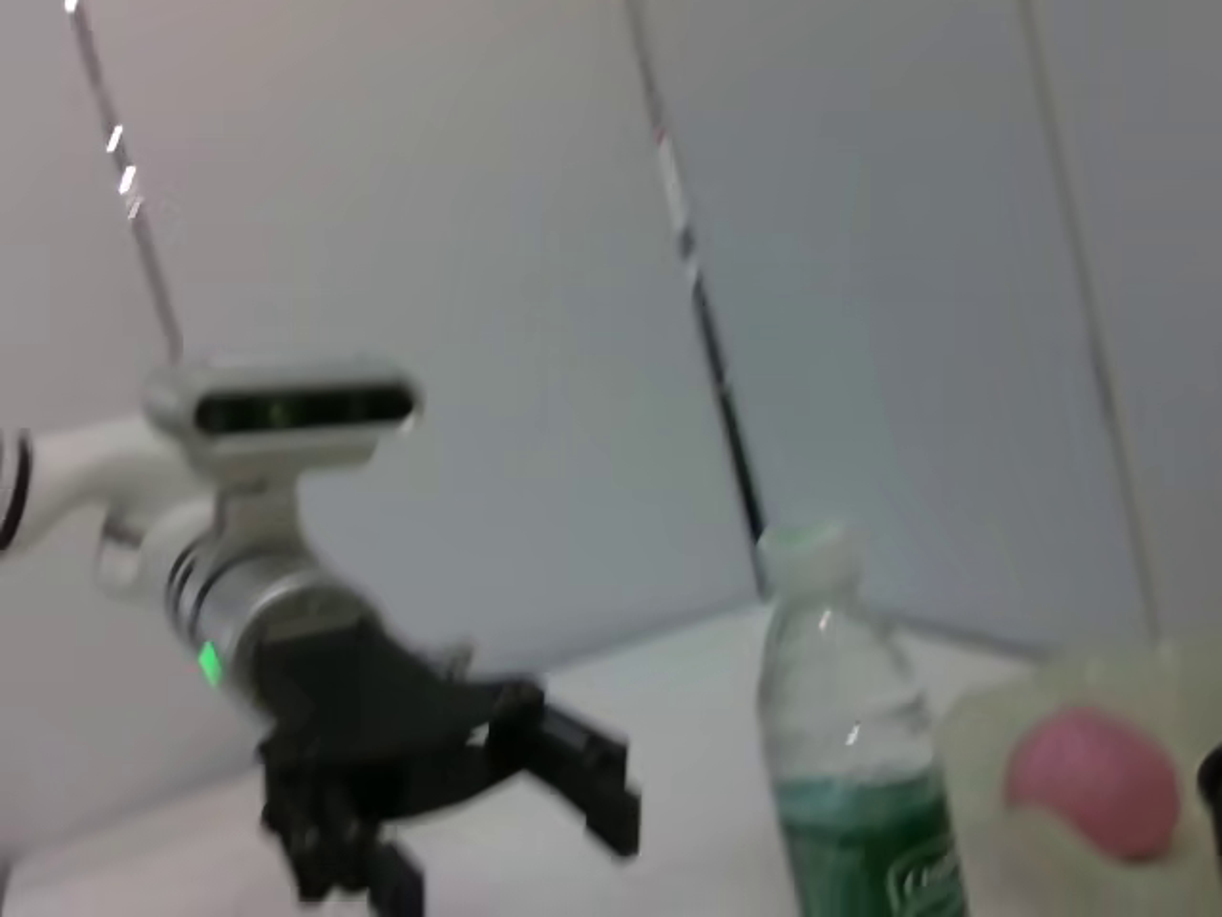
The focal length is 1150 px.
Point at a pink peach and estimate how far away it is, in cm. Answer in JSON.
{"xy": [1089, 774], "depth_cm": 44.9}
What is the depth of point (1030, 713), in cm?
52.8
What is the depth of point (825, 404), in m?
0.852
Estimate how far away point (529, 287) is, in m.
0.902
